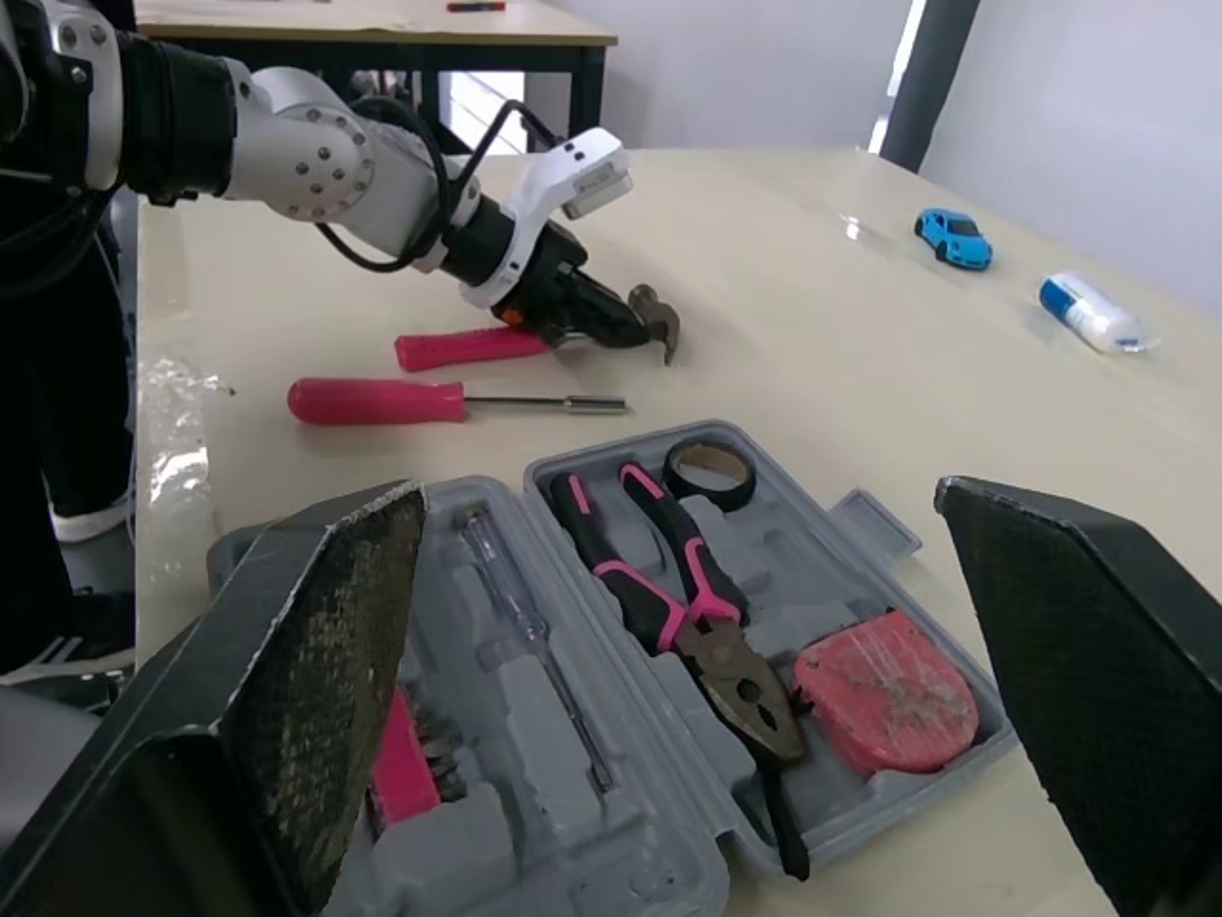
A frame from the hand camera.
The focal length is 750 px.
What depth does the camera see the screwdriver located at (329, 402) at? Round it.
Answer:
It's 38 cm away.
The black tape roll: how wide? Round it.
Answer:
Close to 4 cm.
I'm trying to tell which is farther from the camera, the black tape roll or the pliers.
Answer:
The black tape roll is more distant.
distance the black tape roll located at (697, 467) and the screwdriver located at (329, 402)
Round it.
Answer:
Around 19 cm.
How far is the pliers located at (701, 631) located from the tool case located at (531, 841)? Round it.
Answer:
Close to 10 cm.
